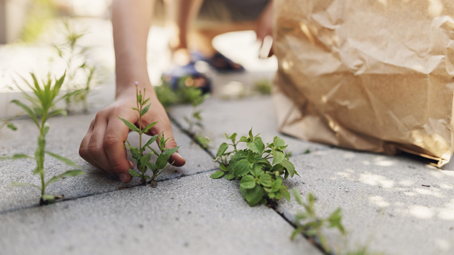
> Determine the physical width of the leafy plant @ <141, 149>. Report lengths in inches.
2.1
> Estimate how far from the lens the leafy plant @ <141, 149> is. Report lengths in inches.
16.8
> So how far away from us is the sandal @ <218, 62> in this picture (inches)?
42.4
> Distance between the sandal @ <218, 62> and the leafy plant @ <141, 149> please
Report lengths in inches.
26.7
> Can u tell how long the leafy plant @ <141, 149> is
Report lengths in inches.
4.3
